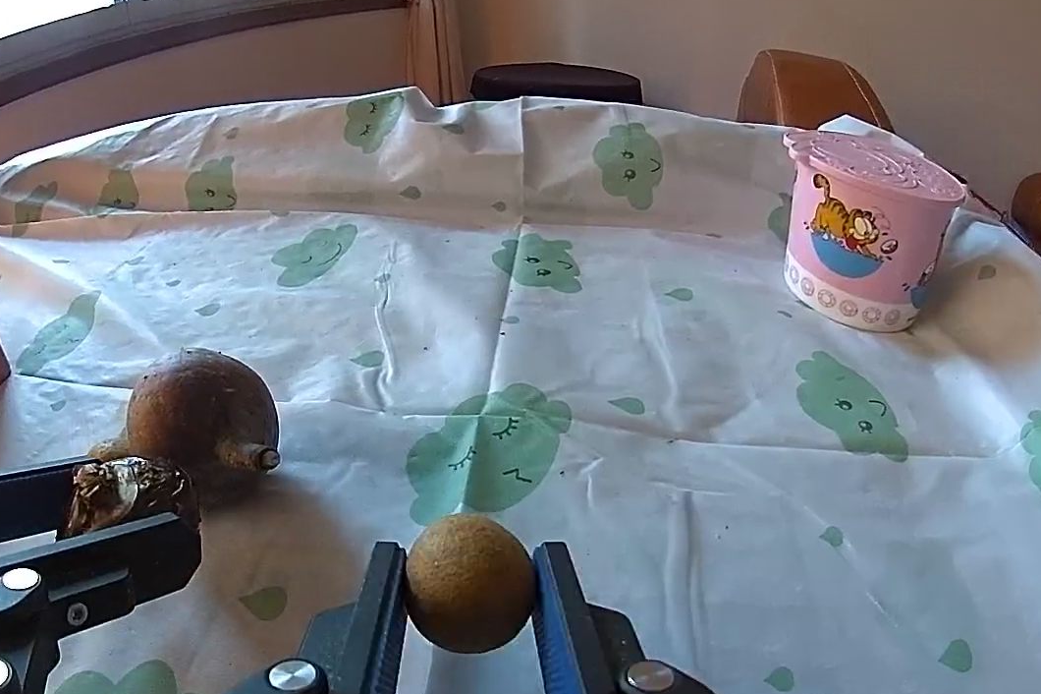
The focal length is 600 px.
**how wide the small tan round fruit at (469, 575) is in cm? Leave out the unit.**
2.3

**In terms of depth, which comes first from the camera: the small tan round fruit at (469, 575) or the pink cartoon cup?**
small tan round fruit

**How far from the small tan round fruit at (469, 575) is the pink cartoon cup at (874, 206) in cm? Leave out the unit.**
25.2

